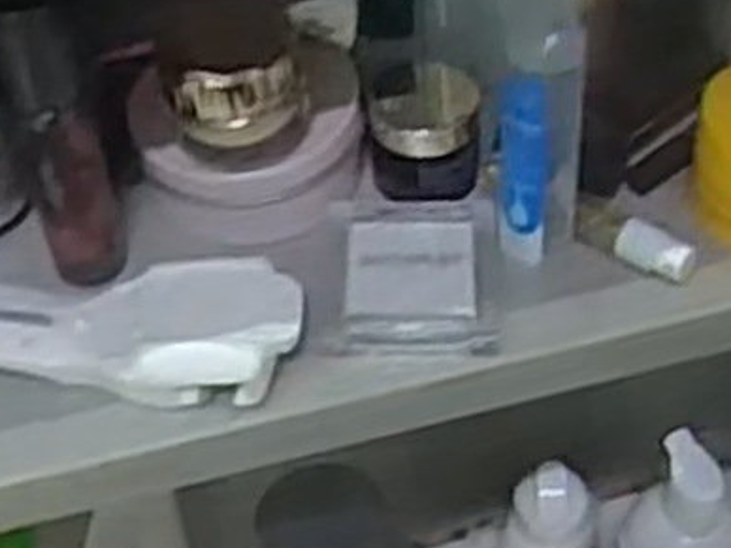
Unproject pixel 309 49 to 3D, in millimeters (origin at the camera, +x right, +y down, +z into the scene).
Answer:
(-14, -57, 376)

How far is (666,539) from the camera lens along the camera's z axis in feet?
1.822

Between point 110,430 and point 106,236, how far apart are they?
4.8 cm

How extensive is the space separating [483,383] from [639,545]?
231mm

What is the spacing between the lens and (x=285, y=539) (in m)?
0.476

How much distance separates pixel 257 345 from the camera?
1.106 ft

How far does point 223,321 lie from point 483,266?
68mm

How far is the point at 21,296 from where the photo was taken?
356mm

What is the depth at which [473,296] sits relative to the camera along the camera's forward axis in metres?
0.356

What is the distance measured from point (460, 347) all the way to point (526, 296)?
22 mm

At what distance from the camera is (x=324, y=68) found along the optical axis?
14.84 inches

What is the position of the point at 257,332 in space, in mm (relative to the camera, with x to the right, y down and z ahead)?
(-25, 13, 339)

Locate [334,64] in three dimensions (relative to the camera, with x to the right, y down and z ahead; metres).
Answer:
(-0.008, -0.054, 0.377)

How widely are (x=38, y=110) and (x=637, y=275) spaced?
0.148 meters

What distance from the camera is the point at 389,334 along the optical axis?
1.165 ft

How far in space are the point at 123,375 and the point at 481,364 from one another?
0.276ft

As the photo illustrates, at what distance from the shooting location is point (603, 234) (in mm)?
369

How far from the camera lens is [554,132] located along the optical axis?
1.083 feet
